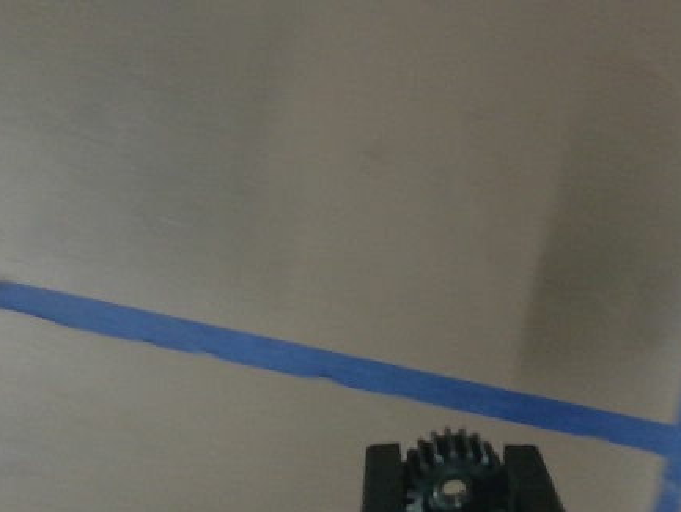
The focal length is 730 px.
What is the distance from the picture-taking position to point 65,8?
207mm

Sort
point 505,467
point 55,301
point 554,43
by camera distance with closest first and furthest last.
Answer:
point 505,467
point 554,43
point 55,301

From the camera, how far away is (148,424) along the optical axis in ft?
0.759

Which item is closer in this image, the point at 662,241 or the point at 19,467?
the point at 662,241

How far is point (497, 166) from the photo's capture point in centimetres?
21.2

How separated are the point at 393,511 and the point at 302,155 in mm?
113

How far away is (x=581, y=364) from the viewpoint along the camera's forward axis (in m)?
0.223

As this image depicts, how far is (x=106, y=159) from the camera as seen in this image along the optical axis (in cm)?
21.5

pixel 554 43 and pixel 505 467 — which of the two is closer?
pixel 505 467

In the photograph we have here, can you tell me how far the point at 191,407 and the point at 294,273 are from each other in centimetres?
5.3

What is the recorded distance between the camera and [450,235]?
216 mm

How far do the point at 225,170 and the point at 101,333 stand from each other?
6.2cm

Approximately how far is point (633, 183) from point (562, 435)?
0.082 m

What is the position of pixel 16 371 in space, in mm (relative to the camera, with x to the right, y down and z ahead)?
(-97, 34, 229)

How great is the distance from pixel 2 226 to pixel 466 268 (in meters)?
0.137

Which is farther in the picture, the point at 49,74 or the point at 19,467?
the point at 19,467

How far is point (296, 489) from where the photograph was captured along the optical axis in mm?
234

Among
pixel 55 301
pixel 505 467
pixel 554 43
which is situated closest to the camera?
pixel 505 467

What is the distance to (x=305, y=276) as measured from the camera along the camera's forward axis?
0.723 feet

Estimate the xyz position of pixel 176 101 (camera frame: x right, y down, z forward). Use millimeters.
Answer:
(-46, -44, 211)

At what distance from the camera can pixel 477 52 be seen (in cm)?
20.5

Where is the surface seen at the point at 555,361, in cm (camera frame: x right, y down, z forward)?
(6.7, 3.3, 22.3)

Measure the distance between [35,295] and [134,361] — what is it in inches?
1.37
